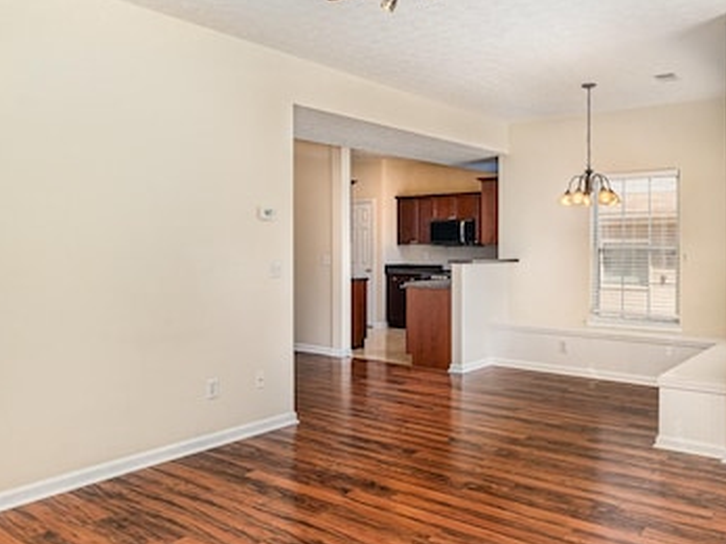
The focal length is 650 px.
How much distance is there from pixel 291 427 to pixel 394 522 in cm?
183

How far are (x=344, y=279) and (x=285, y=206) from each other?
10.2ft

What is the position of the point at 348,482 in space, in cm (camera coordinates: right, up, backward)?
(-8, -121, -376)

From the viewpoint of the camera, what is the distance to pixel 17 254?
3478 mm

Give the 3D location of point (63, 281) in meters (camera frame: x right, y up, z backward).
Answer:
(-1.66, -0.05, -3.67)

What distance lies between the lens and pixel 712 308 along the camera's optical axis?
6.21 metres

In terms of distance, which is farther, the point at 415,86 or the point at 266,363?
the point at 415,86

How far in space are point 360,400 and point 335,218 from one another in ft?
9.61

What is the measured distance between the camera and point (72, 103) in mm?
3678

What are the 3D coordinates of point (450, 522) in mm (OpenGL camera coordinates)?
(436, -1234, -3208)

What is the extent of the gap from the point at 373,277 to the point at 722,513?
768cm

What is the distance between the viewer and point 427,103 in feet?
20.3

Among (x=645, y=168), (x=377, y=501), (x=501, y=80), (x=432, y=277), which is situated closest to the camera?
(x=377, y=501)

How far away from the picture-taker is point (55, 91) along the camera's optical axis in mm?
3610

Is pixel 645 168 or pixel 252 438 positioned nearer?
pixel 252 438

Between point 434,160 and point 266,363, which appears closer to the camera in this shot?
point 266,363

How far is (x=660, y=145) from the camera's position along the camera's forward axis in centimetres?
646

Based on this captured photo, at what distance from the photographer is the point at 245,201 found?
15.2ft

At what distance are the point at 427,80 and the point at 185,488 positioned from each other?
12.2ft

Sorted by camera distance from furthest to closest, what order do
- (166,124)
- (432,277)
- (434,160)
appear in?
(432,277)
(434,160)
(166,124)

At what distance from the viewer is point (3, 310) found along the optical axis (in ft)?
11.3

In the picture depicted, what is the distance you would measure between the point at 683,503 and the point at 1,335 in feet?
12.1

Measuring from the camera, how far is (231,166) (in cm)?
453
